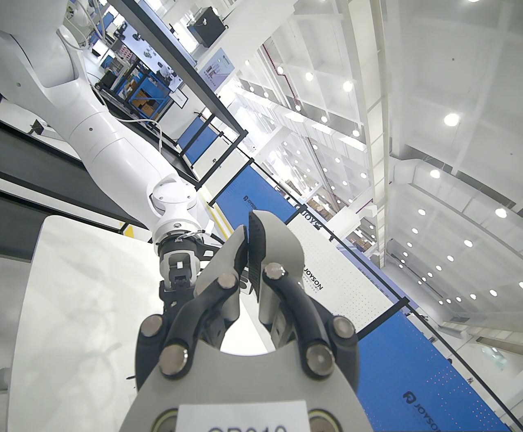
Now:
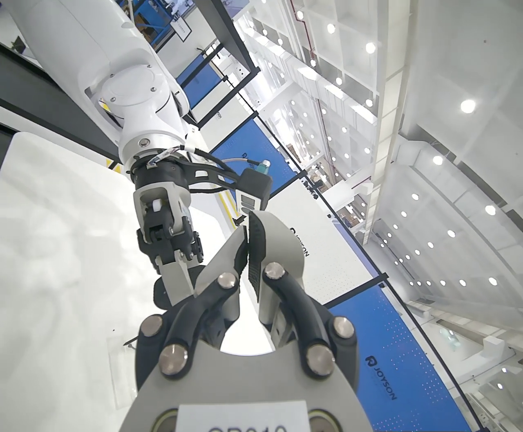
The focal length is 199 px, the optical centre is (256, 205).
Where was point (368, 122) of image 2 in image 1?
[358, 150]
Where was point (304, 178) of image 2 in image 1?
[305, 212]
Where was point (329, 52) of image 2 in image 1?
[310, 96]
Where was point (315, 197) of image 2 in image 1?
[318, 228]
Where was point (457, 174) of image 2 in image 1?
[458, 184]
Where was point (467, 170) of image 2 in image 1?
[467, 178]
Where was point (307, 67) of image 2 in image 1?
[293, 112]
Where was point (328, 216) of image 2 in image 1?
[336, 246]
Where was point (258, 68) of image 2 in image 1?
[246, 131]
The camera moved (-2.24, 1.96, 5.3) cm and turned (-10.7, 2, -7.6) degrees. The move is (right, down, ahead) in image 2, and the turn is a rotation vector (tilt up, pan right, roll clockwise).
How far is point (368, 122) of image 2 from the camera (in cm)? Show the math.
Match in image 1: (358, 150)
Lens distortion: small
Corrected for the turn = (358, 150) rotated by (10.7, -2, 7.6) degrees = (365, 124)
Disparity in x = 365 - 368 = -3 px, too small to triangulate
Depth by eye ~ 306.2 cm
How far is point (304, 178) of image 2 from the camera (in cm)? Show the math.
Match in image 1: (305, 212)
Lens distortion: small
Corrected for the turn = (305, 212) rotated by (10.7, -2, 7.6) degrees = (299, 181)
Disparity in x = 299 - 304 = -5 px, too small to triangulate
Depth by eye ~ 160.7 cm
